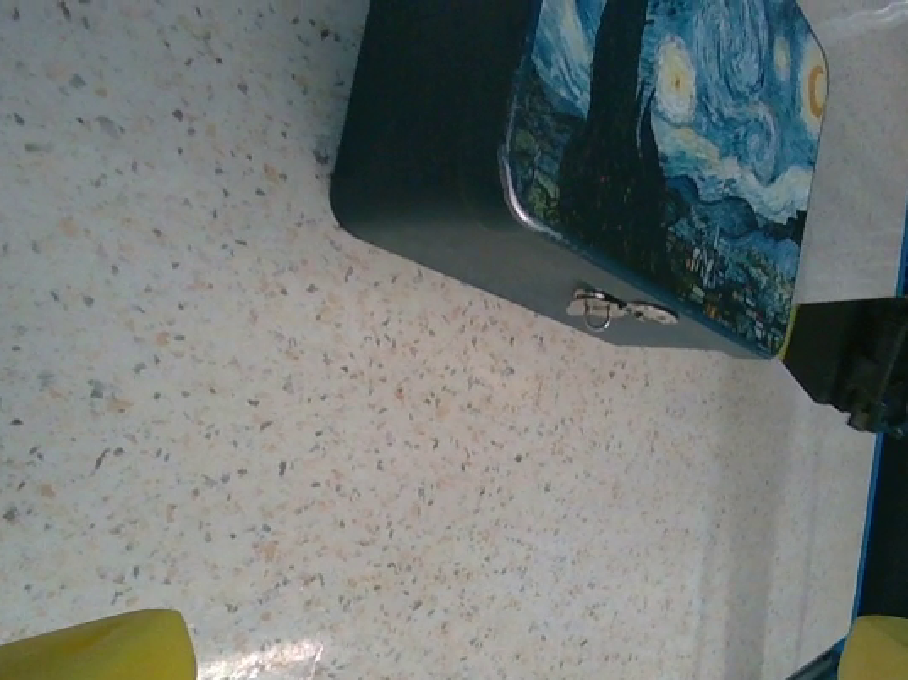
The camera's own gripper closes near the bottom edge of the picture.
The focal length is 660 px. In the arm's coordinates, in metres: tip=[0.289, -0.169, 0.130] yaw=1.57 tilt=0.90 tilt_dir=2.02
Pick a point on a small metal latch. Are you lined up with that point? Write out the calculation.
Small metal latch: pixel (616, 308)
Spot straight below the gripper: (178, 498)
Offset right in the image ≈ 0.120 m
Offset up in the image ≈ 0.050 m
Image right, in the arm's axes = (cos(yaw), sin(yaw)) = (cos(1.57), sin(1.57)) = (0.001, 1.000)
Image up, in the arm's axes = (-sin(yaw), cos(yaw)) = (-1.000, 0.001)
Move = offset right · image right + offset up · image up = 0.120 · (0.001, 1.000) + 0.050 · (-1.000, 0.001) = (-0.050, 0.120) m
Target = tip + move = (0.289, -0.169) + (-0.050, 0.120) = (0.239, -0.049) m
Length of the move = √((-0.050)² + 0.120²) = 0.130 m
Lined up (within 0.02 m)? 0.130 ≥ 0.02, so no
